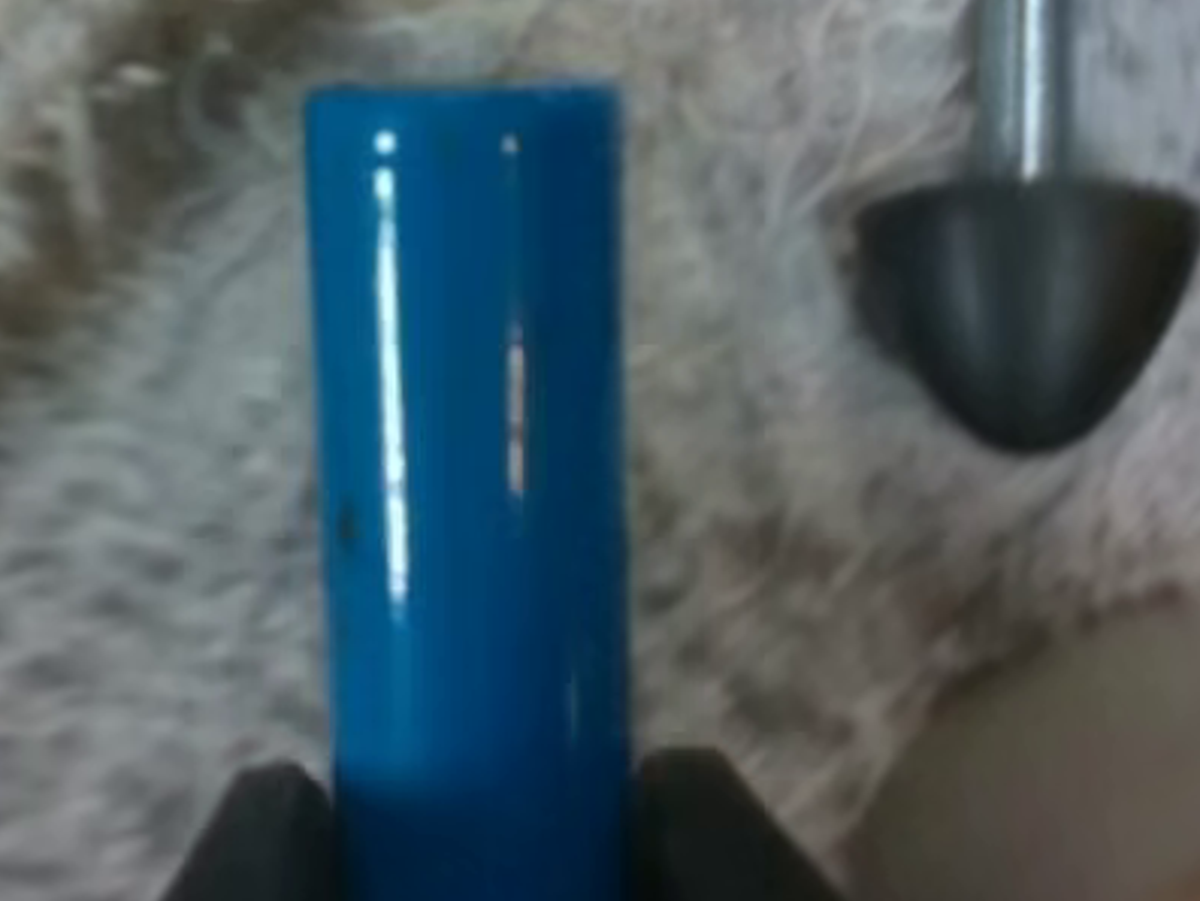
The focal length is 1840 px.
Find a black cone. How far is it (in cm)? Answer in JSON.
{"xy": [1026, 297], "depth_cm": 10.5}
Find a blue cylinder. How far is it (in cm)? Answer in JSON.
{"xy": [460, 204], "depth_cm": 8.2}
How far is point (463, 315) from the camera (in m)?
0.08
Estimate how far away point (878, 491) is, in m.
0.12
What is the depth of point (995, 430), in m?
0.11
